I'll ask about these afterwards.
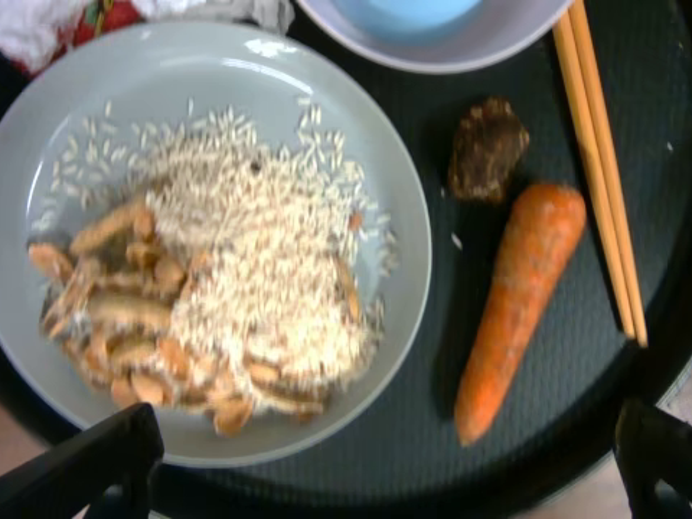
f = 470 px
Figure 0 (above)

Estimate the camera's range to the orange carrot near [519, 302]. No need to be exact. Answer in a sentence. In this image, the depth of the orange carrot near [519, 302] is roughly 20cm.
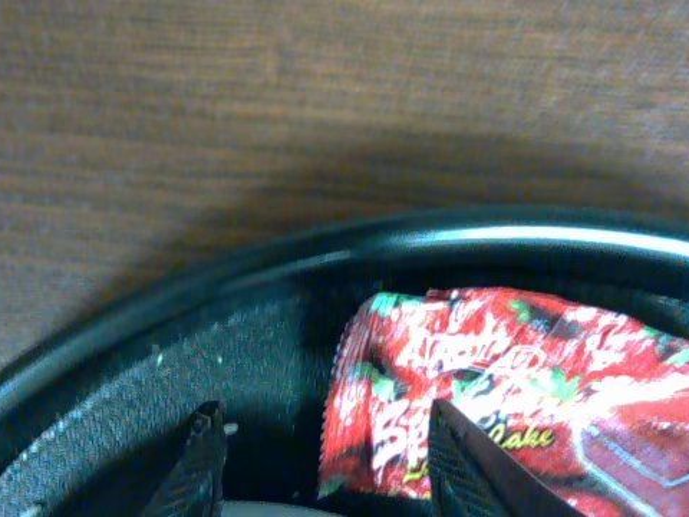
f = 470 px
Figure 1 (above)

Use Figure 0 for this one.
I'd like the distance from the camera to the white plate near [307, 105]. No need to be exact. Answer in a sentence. The photo places the white plate near [307, 105] at a depth of 21cm.
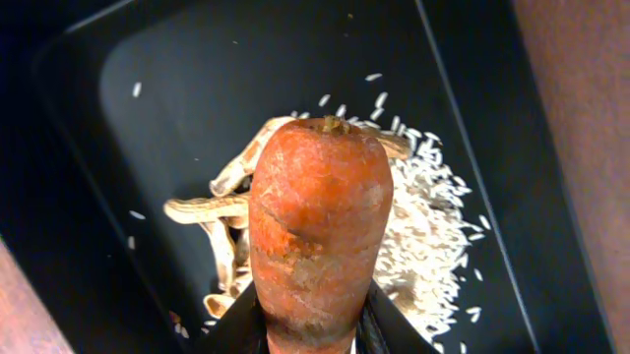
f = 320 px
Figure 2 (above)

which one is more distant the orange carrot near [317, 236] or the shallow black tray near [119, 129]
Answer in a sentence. Of the orange carrot near [317, 236] and the shallow black tray near [119, 129], the one sitting further away is the shallow black tray.
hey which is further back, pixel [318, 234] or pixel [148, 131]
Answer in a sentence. When pixel [318, 234] and pixel [148, 131] are compared by camera distance, the farther is pixel [148, 131].
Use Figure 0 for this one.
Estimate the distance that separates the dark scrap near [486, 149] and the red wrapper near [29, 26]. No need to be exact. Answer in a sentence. The distance from the dark scrap near [486, 149] to the red wrapper near [29, 26] is 19cm.
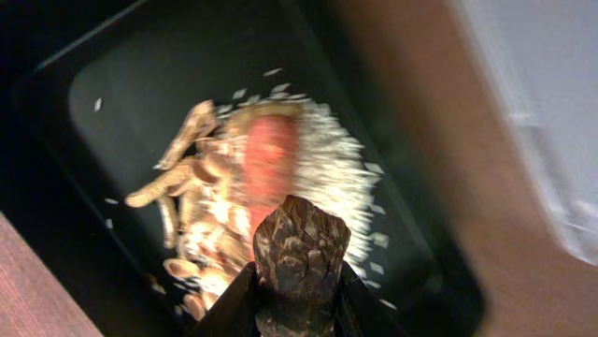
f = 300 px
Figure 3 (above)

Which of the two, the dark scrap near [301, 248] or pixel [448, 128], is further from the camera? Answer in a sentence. Ranking the dark scrap near [301, 248] and pixel [448, 128] by depth, the farther comes out as pixel [448, 128].
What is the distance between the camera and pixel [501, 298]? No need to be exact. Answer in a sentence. In this image, the depth of pixel [501, 298] is roughly 22cm.
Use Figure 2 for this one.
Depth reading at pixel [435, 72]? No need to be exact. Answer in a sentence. Along the camera's viewing axis, pixel [435, 72] is 14cm out.
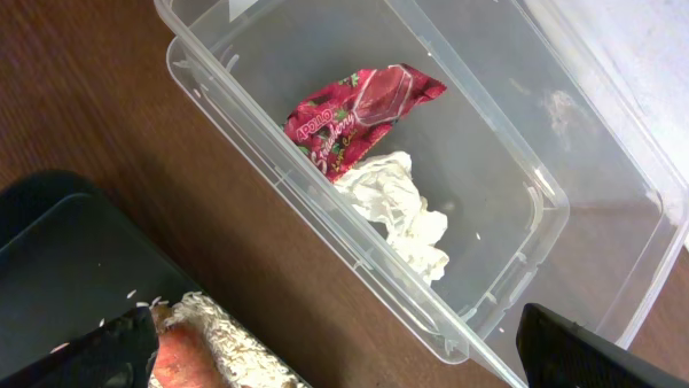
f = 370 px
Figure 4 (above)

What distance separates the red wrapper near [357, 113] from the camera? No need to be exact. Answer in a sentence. The camera is separated from the red wrapper near [357, 113] by 28cm.
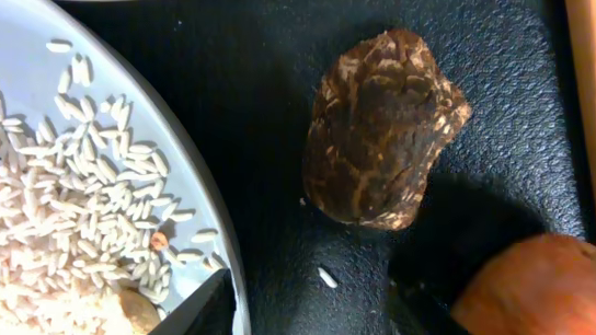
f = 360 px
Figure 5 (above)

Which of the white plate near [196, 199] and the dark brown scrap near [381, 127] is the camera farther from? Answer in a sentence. Of the pair the white plate near [196, 199] and the dark brown scrap near [381, 127], the one farther out is the white plate.
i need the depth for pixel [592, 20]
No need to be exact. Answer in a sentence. The estimated depth of pixel [592, 20] from the camera is 7cm.
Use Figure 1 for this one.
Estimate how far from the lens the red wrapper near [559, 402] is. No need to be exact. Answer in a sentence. The photo places the red wrapper near [559, 402] at a depth of 11cm.
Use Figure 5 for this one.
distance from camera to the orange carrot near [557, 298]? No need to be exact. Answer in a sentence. Seen from the camera, the orange carrot near [557, 298] lies at a depth of 7cm.
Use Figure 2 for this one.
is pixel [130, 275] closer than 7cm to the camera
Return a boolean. False
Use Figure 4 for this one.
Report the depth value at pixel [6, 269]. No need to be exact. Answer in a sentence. The distance between the lens and pixel [6, 269] is 22cm.
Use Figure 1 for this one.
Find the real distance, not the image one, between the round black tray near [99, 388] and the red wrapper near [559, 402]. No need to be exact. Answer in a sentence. The vector from the round black tray near [99, 388] to the red wrapper near [559, 402] has a length of 11cm.
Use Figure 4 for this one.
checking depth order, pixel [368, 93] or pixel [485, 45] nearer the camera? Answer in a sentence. From the camera's viewpoint, the closer of pixel [368, 93] and pixel [485, 45] is pixel [368, 93].
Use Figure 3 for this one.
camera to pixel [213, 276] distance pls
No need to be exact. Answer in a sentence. From where the picture was taken, pixel [213, 276] is about 19cm away.
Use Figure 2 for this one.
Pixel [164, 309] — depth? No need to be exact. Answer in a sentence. The camera sees pixel [164, 309] at a depth of 16cm.
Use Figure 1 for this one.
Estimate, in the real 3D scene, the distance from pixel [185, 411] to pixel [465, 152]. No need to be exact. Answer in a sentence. The segment joining pixel [185, 411] and pixel [465, 152] has a length of 10cm.
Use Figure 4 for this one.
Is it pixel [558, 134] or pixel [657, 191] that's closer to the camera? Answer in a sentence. Of pixel [558, 134] and pixel [657, 191], the camera is closer to pixel [657, 191].
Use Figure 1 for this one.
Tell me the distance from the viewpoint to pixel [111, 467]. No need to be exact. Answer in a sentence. The camera's distance to pixel [111, 467] comes out to 12cm.
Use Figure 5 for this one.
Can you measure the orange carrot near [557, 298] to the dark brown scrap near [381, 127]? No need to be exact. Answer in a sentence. The vector from the orange carrot near [557, 298] to the dark brown scrap near [381, 127] has a length of 5cm.
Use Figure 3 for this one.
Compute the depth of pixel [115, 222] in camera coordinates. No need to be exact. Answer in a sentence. The depth of pixel [115, 222] is 19cm.
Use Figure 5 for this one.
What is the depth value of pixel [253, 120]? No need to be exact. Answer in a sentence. From the lens, pixel [253, 120] is about 9cm away.
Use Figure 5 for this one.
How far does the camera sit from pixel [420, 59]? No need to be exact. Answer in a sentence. The z-distance from the camera to pixel [420, 59] is 7cm.
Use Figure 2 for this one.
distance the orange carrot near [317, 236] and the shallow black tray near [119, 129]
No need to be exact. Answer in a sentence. Measured in 3D, the distance from the orange carrot near [317, 236] to the shallow black tray near [119, 129] is 13cm.
